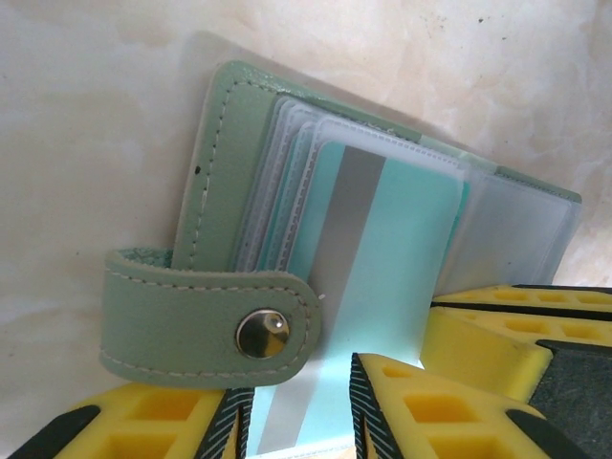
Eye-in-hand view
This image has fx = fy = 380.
Question: What left-right and up-down translation of the end effector aligns it with the teal credit card located at column 377, row 220, leaving depth alone? Give it in millimeters. Return JSON. Positive means right and down.
Answer: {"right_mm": 19, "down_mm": -32}

Question: With 30 millimetres more along my pointing direction, would I still be short of the teal credit card located at column 377, row 220? Return JSON.
Answer: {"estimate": false}

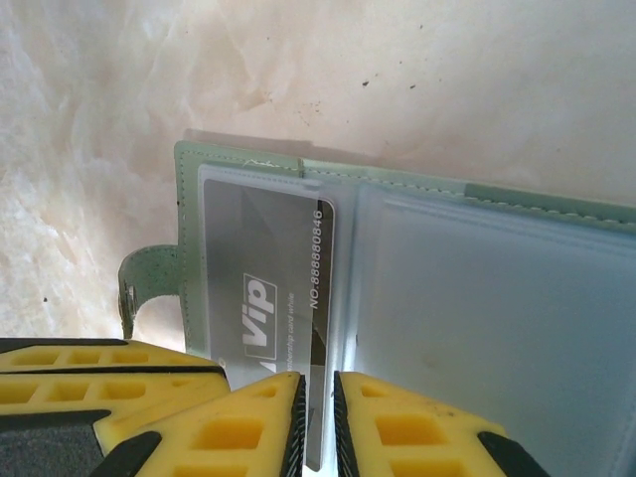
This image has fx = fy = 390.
Question: What left-right and up-down translation of the end effector aligns it with the grey credit card located at column 268, row 238, leaving depth alone? Give it in millimeters. Return JSON. Use signs: + is right and down.
Answer: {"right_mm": -16, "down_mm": -21}

Question: With 70 millimetres more along my pointing direction, would I still be short of the grey credit card located at column 268, row 238? Return JSON.
Answer: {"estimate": false}

